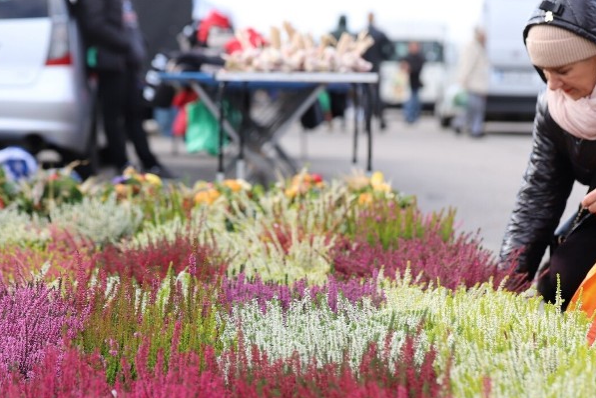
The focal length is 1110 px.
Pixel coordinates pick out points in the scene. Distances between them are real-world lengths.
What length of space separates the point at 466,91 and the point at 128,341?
755 inches

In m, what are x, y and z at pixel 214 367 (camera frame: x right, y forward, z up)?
(-0.21, 2.84, -0.43)

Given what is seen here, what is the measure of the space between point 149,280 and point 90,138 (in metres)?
6.39

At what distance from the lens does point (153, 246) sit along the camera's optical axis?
452cm

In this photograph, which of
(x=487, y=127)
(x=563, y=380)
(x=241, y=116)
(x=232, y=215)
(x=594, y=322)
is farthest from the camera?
(x=487, y=127)

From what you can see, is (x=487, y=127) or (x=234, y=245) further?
(x=487, y=127)

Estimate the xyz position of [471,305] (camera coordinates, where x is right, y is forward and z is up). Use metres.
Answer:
(0.52, 3.34, -0.32)

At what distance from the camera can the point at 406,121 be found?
27765 mm

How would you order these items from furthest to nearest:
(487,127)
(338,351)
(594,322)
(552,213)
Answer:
(487,127) > (552,213) > (594,322) > (338,351)

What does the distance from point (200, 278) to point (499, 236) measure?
13.8 feet

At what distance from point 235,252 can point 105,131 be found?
19.5ft

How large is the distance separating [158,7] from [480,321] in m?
14.5

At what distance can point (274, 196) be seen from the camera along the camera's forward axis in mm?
6111

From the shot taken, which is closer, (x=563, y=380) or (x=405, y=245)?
(x=563, y=380)

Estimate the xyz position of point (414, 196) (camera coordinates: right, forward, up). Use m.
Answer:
(0.62, 5.96, 0.01)

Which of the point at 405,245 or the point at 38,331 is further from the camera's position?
the point at 405,245

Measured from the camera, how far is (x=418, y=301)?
3517 mm

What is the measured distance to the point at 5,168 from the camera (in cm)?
734

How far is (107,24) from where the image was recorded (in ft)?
32.1

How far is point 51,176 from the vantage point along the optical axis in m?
6.63

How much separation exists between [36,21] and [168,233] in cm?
461

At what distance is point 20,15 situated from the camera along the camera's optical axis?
9.04 m

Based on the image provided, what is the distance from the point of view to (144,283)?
3.58 meters
